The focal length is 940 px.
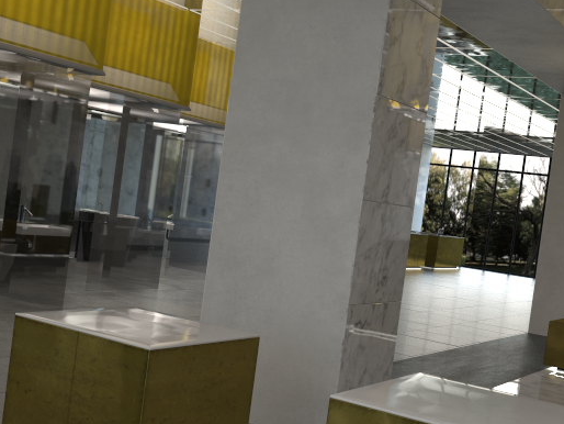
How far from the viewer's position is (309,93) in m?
9.28

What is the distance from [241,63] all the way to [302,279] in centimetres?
231

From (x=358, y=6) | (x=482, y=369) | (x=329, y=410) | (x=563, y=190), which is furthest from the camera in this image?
(x=563, y=190)

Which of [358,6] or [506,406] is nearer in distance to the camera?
[506,406]

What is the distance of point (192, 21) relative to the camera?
19616mm

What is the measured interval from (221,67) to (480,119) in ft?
43.4

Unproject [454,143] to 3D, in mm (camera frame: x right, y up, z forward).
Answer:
(8044, 3247, 45907)

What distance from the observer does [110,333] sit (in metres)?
6.63

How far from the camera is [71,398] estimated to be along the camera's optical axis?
6.60 m

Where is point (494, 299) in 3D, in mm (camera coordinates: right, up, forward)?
(6491, -2723, 30351)

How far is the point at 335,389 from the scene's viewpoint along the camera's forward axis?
29.6 ft

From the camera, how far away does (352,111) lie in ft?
29.7

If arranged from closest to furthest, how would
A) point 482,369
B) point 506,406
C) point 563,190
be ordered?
point 506,406, point 482,369, point 563,190

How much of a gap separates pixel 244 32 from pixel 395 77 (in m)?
1.61

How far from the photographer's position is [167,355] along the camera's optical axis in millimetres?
6494

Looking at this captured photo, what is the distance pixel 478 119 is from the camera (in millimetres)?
33992

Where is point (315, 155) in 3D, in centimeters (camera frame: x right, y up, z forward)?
(31, 55, 923)

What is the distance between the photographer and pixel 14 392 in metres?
6.86

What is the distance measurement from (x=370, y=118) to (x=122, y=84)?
9.77m

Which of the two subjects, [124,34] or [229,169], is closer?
[229,169]

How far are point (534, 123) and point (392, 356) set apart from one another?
24.7 meters

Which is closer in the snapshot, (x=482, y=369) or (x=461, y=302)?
(x=482, y=369)

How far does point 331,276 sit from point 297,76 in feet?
6.54
